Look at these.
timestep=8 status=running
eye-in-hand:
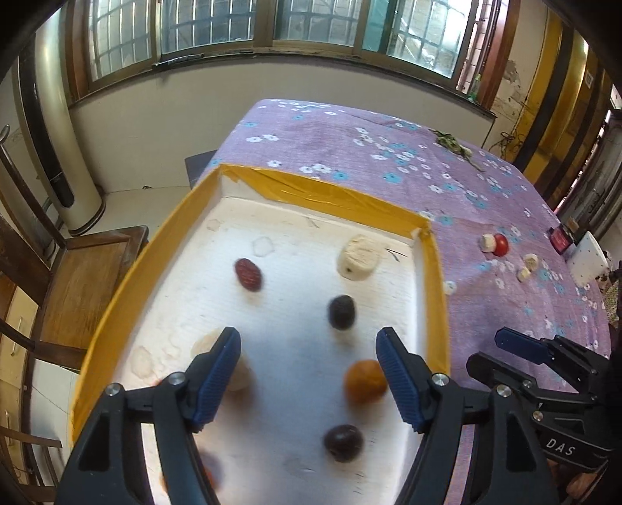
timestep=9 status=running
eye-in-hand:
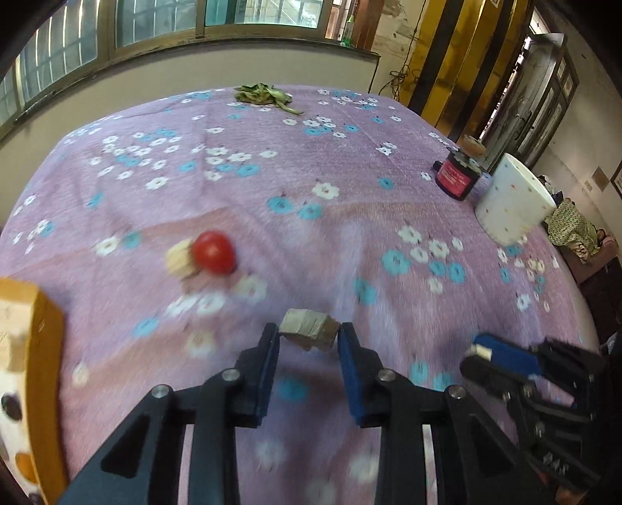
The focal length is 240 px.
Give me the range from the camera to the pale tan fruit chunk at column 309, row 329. Along the camera's viewing axis, the pale tan fruit chunk at column 309, row 329 is 105 millimeters out.
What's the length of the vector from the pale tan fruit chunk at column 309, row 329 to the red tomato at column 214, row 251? The straight-line distance between the pale tan fruit chunk at column 309, row 329 and the red tomato at column 214, row 251 is 83 millimeters.
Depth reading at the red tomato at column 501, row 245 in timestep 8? The distance from the camera to the red tomato at column 501, row 245 in timestep 8 is 244 millimeters.
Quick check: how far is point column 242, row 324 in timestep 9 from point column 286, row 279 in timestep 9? The estimated distance from point column 286, row 279 in timestep 9 to point column 242, row 324 in timestep 9 is 45 millimeters.
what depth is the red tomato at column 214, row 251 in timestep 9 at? In camera coordinates, the red tomato at column 214, row 251 in timestep 9 has a depth of 146 millimeters.
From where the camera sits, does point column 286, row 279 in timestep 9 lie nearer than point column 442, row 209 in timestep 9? yes
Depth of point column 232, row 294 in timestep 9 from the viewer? The image puts point column 232, row 294 in timestep 9 at a depth of 154 millimeters.
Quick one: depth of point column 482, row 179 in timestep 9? Point column 482, row 179 in timestep 9 lies at roughly 329 millimeters from the camera.
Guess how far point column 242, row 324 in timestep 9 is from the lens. The z-distance from the camera to point column 242, row 324 in timestep 9 is 145 millimeters.
